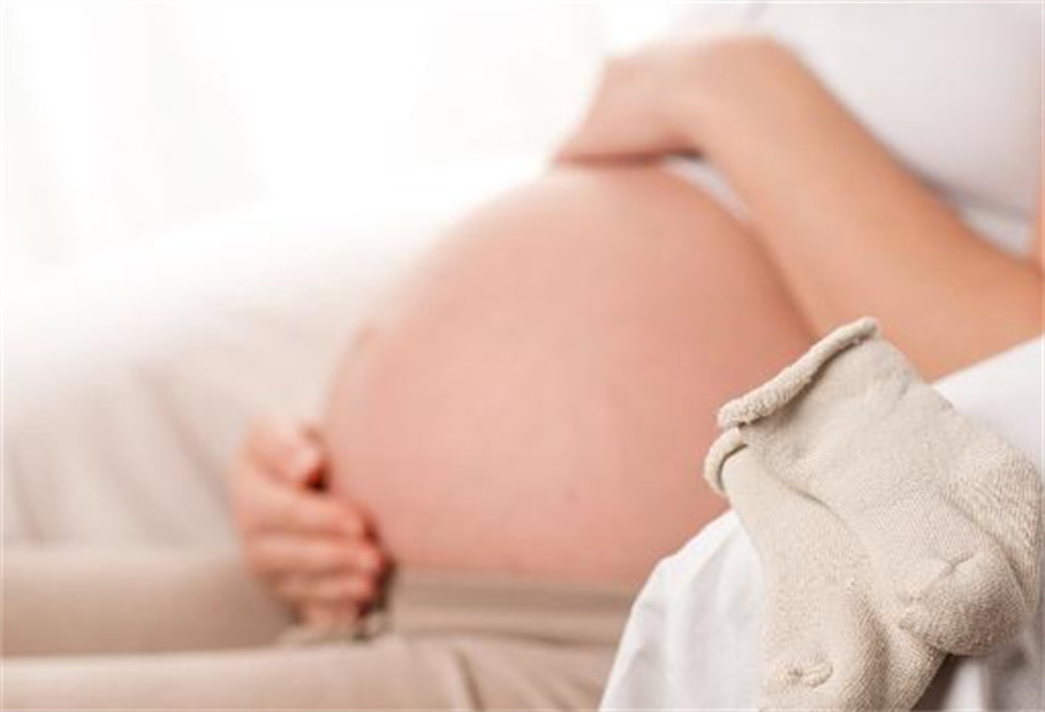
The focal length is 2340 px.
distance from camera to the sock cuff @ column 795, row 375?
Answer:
The camera is 64.3 cm from the sock cuff @ column 795, row 375.
